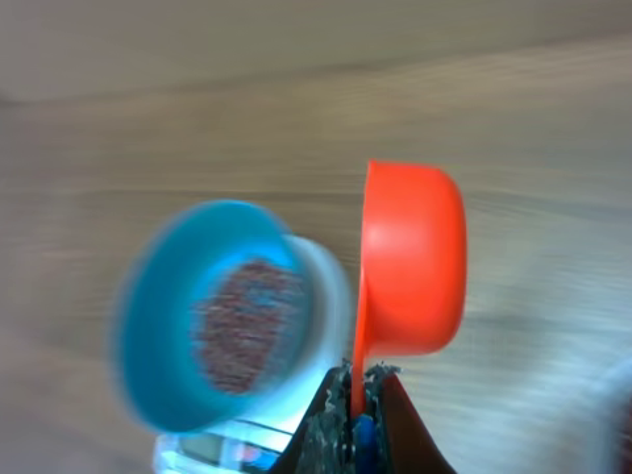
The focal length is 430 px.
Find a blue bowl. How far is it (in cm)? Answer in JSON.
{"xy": [225, 232], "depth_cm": 35.9}
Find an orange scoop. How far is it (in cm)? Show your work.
Position in the image: (412, 274)
Edge pixels: (360, 288), (464, 296)
Size in pixels = √((464 - 360)² + (296 - 288)²) = 104 px
Physical size ≈ 2.8 cm
Distance = focal length · physical size / size in pixels = 430 · 2.8 / 104 = 11.6 cm
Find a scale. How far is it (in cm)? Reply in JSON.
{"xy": [240, 447], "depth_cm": 34.6}
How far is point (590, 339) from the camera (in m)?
0.294
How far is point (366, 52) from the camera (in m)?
0.461
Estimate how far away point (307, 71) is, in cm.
51.0
